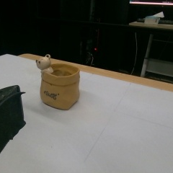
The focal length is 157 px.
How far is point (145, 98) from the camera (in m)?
0.374
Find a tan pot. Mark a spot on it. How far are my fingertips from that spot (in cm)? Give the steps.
Where the fingertips would meet: pixel (98, 98), depth ≈ 11.2 cm
Tan pot: pixel (60, 86), depth ≈ 29.9 cm
Forward = object depth − fingertip depth = 29.9 − 11.2 = 18.7 cm
Right of the fingertips ≈ -5.8 cm
Down from the fingertips ≈ -0.8 cm
Distance = √(forward² + right² + down²) = √(18.7² + (-5.8)² + (-0.8)²) = 19.6 cm
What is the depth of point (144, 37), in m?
1.582
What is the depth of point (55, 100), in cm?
31.6
